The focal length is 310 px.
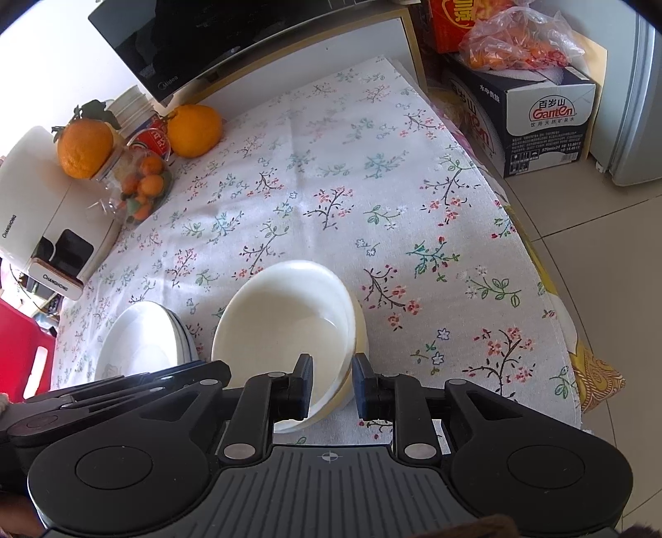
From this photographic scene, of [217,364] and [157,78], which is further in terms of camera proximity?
[157,78]

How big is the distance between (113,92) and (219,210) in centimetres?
43.9

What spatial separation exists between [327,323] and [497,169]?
0.645m

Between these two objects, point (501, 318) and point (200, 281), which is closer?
point (501, 318)

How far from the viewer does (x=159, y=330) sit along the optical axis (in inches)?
10.85

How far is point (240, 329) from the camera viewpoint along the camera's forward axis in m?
0.188

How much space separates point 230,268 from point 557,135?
0.688m

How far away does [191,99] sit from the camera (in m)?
0.459

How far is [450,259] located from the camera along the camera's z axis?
23.6cm

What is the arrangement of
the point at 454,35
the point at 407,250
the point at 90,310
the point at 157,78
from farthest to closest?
the point at 454,35, the point at 90,310, the point at 157,78, the point at 407,250

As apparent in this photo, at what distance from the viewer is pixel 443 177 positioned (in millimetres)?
272

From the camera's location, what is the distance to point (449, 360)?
7.98 inches

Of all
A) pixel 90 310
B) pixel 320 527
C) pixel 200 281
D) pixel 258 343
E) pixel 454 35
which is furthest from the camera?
pixel 454 35

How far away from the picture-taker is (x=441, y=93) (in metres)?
0.599

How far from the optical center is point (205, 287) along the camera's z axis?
0.319 meters

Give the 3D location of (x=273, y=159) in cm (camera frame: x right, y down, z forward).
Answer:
(-7.7, -16.9, 38.3)

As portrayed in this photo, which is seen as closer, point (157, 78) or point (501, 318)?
point (501, 318)

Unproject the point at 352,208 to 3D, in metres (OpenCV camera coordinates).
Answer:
(0.021, -0.077, 0.297)

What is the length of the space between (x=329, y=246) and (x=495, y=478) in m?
0.254

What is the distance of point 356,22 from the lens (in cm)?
38.3

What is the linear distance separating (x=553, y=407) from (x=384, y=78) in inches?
18.22

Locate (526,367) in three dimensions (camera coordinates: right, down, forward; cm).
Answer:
(13.6, 5.6, 17.8)

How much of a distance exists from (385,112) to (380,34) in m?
0.227
